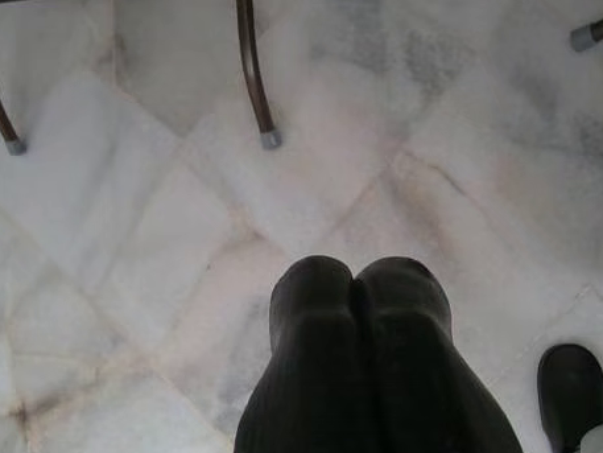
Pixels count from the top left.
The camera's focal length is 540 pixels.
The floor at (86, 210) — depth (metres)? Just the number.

0.842

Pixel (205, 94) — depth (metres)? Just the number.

0.797

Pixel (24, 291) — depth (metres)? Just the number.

0.863

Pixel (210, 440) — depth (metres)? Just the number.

0.707

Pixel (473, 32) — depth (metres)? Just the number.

0.684

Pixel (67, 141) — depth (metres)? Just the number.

0.878

